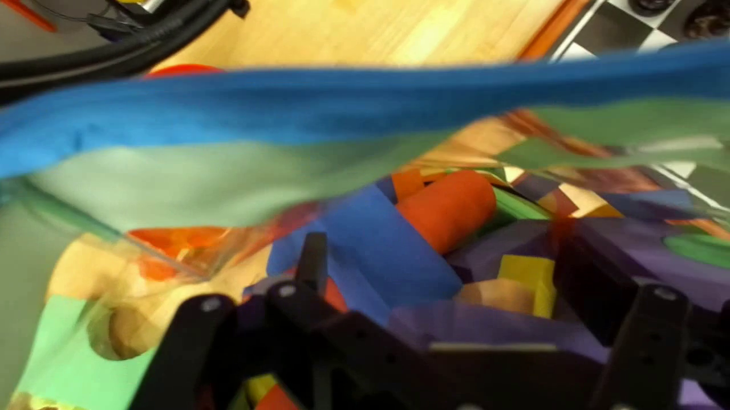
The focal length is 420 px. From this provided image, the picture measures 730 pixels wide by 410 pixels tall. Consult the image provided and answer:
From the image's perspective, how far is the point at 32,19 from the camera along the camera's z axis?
1.536 meters

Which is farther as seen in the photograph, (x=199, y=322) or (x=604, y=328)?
(x=604, y=328)

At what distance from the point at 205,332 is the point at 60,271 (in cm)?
39.8

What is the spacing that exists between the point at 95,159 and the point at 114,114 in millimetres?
17

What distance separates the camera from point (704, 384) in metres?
0.115

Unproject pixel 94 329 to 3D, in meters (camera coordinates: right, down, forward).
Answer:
(-0.223, 0.103, 0.345)

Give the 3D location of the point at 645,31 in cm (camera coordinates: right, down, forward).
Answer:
(20.4, -12.7, 30.5)

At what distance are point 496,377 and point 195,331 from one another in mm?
67

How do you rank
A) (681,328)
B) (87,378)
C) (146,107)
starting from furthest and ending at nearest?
(87,378) > (681,328) > (146,107)

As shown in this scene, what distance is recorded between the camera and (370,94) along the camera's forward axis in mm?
60

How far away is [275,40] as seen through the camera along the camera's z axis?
1.255 ft

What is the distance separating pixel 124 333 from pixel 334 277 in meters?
0.304

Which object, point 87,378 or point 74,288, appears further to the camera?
point 74,288

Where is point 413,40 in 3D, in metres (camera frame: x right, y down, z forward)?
(0.041, -0.141, 0.359)

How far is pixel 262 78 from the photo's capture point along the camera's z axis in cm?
6.0

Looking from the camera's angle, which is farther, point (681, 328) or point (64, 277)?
point (64, 277)

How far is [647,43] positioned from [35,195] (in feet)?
1.205

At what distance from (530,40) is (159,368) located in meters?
0.353

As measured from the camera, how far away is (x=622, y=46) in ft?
1.007

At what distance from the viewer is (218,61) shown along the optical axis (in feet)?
1.284

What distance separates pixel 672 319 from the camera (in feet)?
0.336

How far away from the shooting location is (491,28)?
348 mm

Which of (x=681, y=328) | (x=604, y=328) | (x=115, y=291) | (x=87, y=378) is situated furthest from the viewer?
(x=115, y=291)
